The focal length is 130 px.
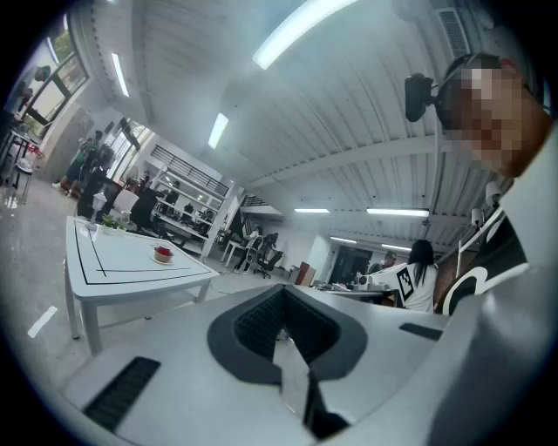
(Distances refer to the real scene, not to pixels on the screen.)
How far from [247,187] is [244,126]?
2495 millimetres

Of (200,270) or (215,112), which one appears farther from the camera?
(215,112)

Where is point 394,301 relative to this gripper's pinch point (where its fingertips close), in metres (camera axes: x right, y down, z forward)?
(0.172, 0.072, 0.042)

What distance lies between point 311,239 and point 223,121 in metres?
4.952

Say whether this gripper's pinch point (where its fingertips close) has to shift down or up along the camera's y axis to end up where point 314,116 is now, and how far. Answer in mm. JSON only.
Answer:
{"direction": "up", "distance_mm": 1539}

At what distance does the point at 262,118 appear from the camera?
1819mm

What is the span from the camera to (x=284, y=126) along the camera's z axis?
186.7 centimetres

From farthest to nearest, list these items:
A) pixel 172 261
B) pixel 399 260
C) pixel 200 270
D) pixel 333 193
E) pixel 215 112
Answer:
pixel 399 260, pixel 333 193, pixel 215 112, pixel 200 270, pixel 172 261

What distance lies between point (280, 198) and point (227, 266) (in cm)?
290.8

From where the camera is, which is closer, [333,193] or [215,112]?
[215,112]

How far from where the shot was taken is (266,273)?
15.073 feet

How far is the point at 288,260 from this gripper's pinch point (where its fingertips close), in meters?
5.776

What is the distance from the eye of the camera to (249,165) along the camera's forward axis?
3440 mm

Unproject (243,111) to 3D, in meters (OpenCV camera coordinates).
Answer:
(-0.618, -1.863, 1.761)

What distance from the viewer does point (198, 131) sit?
254.7 centimetres

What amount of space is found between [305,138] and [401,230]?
395.1cm

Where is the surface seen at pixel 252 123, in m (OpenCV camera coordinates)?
(-0.504, -1.769, 1.983)

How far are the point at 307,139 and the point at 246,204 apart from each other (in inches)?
208.19

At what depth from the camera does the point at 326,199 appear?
3.554 m

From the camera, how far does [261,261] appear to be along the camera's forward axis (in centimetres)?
480.4

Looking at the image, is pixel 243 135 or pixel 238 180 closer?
pixel 243 135

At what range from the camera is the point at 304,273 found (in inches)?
203.08

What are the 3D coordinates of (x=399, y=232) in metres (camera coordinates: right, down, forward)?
(3.841, 0.298, 3.419)

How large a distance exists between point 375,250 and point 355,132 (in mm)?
5486

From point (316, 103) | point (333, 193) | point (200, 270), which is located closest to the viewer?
point (200, 270)

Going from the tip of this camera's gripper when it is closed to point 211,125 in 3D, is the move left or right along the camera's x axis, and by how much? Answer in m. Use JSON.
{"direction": "left", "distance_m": 1.507}

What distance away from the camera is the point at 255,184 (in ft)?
13.790
